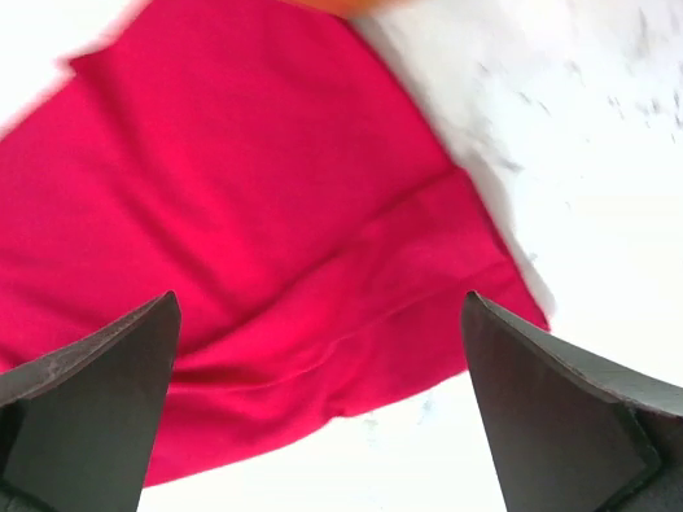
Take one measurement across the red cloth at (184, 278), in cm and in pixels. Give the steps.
Actual span ≈ 28.4 cm
Edge pixels: (75, 75), (276, 448)
Span in the image = sqrt((276 - 75)^2 + (448 - 75)^2) = 424 px
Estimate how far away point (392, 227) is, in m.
0.275
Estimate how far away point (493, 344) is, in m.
0.123
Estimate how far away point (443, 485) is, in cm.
29.9
